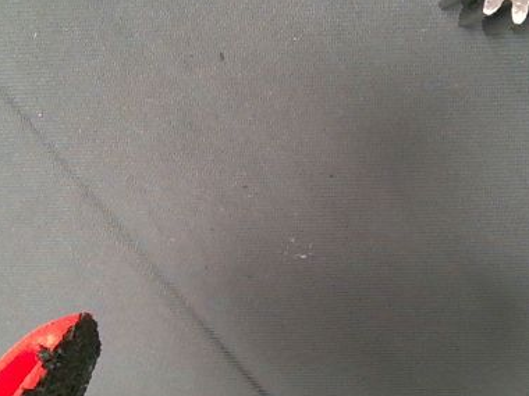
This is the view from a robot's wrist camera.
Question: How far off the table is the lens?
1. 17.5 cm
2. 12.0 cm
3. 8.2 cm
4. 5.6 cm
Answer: 1.

